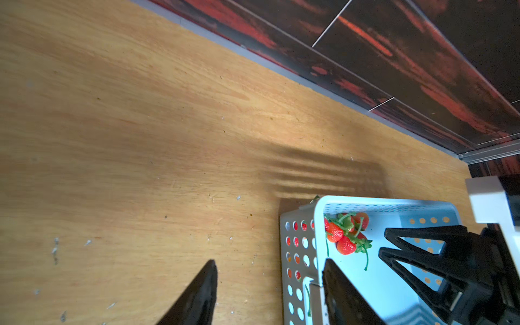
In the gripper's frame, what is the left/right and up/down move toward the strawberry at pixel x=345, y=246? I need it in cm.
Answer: right by 11.0 cm and down by 11.4 cm
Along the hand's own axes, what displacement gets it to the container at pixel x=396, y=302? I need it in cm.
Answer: right by 21.3 cm, down by 23.0 cm and forward by 10.2 cm
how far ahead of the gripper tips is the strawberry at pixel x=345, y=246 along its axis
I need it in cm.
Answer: around 10.7 cm
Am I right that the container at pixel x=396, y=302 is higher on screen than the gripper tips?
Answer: no
